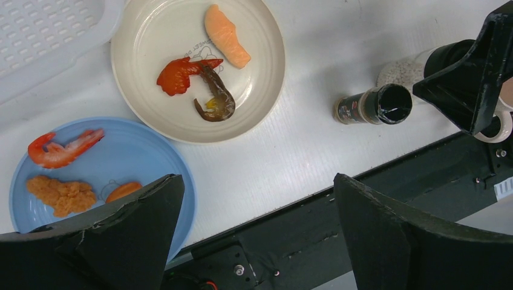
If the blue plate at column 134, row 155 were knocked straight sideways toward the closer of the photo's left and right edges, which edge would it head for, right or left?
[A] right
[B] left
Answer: [B] left
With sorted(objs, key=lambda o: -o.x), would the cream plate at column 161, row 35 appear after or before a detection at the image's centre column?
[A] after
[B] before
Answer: [A] after
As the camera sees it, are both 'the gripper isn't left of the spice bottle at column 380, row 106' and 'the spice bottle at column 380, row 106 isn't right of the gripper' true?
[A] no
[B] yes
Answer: [A] no
